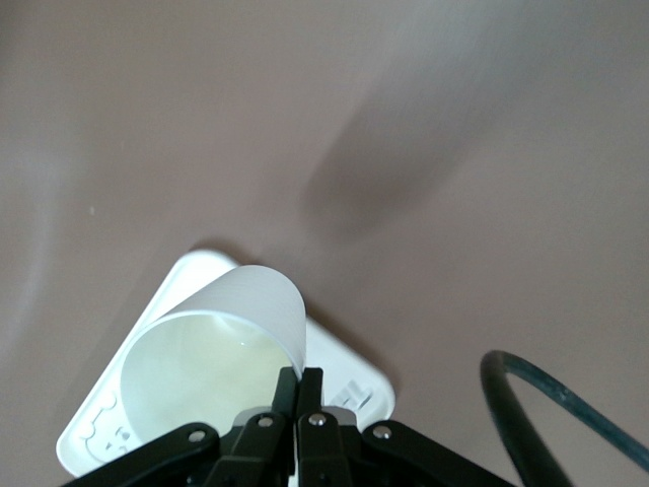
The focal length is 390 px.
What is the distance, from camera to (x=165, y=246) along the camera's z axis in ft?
1.073

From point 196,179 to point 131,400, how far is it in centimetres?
19.1

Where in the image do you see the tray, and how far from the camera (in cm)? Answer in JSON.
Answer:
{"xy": [350, 369], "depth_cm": 33.4}

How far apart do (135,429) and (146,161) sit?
0.714 feet

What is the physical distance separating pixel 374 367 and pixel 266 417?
0.749ft

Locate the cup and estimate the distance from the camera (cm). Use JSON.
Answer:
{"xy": [219, 350], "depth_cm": 21.8}

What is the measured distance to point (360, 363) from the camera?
1.084 ft

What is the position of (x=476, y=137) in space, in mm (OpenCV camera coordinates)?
(103, -74, 270)

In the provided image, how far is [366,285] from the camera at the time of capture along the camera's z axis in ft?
1.029

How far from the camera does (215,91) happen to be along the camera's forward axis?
11.22 inches

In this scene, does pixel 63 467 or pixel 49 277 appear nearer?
pixel 49 277

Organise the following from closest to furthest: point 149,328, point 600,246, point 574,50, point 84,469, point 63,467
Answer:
point 149,328 → point 574,50 → point 600,246 → point 84,469 → point 63,467

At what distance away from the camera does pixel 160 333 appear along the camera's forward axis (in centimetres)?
17.6

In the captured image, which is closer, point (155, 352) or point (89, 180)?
point (155, 352)

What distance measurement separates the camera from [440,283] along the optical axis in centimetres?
30.5

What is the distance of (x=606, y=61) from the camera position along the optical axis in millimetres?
246

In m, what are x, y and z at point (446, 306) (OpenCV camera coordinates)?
(0.095, 0.049, 0.310)

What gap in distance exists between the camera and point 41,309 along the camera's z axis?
36.4 cm

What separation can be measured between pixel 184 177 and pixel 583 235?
0.990 feet
